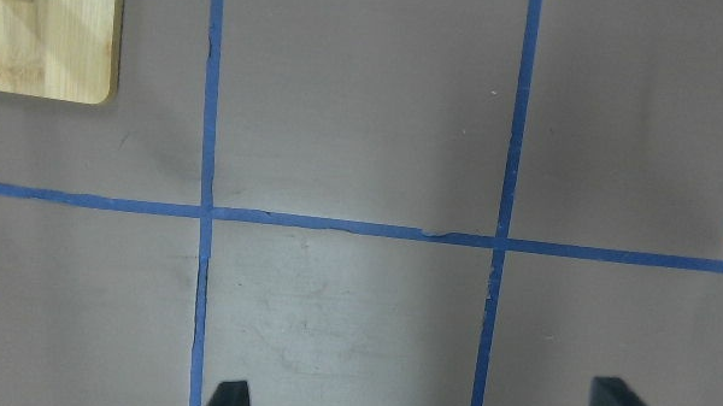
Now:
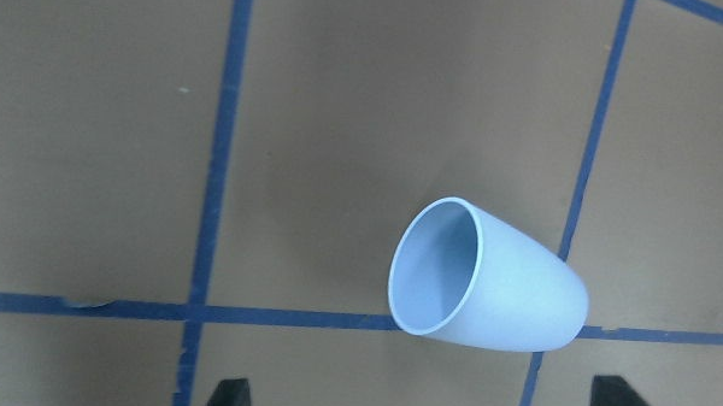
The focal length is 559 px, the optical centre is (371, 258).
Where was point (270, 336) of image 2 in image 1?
[551, 262]
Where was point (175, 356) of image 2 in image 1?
[486, 272]
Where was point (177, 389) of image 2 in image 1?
[488, 296]
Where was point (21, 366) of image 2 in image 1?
[396, 274]
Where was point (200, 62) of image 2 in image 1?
[504, 74]
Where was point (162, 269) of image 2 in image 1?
[479, 213]
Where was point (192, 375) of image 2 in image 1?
[497, 286]
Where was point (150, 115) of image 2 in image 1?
[473, 112]
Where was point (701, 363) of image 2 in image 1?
out of view
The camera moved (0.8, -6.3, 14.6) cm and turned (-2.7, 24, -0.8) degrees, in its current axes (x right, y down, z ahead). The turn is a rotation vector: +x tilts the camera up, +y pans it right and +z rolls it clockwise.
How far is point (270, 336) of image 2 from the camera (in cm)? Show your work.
In image 1: (551, 262)
Lens distortion: small
Corrected for the turn = (551, 262) rotated by (2.7, -24, 0.8) degrees = (311, 236)
Shift in y = 236 - 336 = -100 px
Pixels from centre = 236 - 258 = -22 px
Depth = (focal length * move down - pixels from centre * move ahead) / shift = (559 * (-6.3) - (-22) * 14.6) / (-100) = (-3521.7 - (-321.2)) / (-100) = -3200.5 / (-100) = 32.0 cm
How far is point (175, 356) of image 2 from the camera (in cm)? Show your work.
In image 1: (486, 272)
Lens distortion: small
Corrected for the turn = (486, 272) rotated by (2.7, -24, 0.8) degrees = (248, 245)
Shift in y = 245 - 356 = -111 px
Pixels from centre = 245 - 258 = -13 px
Depth = (focal length * move down - pixels from centre * move ahead) / shift = (559 * (-6.3) - (-13) * 14.6) / (-111) = (-3521.7 - (-189.8)) / (-111) = -3331.9 / (-111) = 30.0 cm
